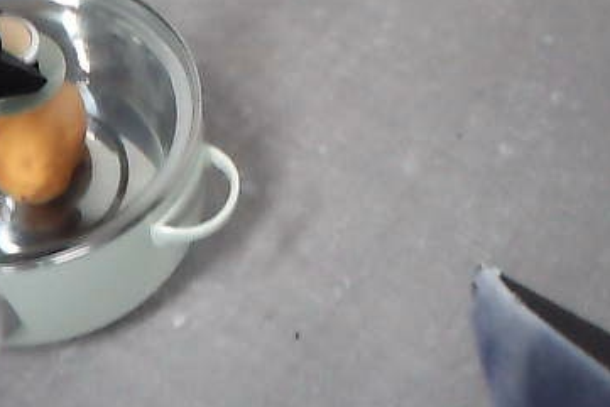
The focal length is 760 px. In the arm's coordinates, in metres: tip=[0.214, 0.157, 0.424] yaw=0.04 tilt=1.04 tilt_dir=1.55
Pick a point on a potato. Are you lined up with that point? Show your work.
Potato: pixel (36, 144)
Where the gripper would land if lowered straight down: below the picture
Offset right in the picture ≈ -0.101 m
Offset up in the picture ≈ 0.248 m
Picture right, in the arm's axes = (cos(yaw), sin(yaw)) = (cos(0.04), sin(0.04)) = (0.999, 0.040)
Picture up, in the arm's axes = (-sin(yaw), cos(yaw)) = (-0.040, 0.999)
Move = offset right * picture right + offset up * picture up = -0.101 * (0.999, 0.040) + 0.248 * (-0.040, 0.999) = (-0.111, 0.244) m
Target = tip + move = (0.214, 0.157) + (-0.111, 0.244) = (0.103, 0.401) m
Distance to move = sqrt((-0.111)^2 + 0.244^2) = 0.268 m
Lined up (within 0.02 m)? 0.268 >= 0.02, so no
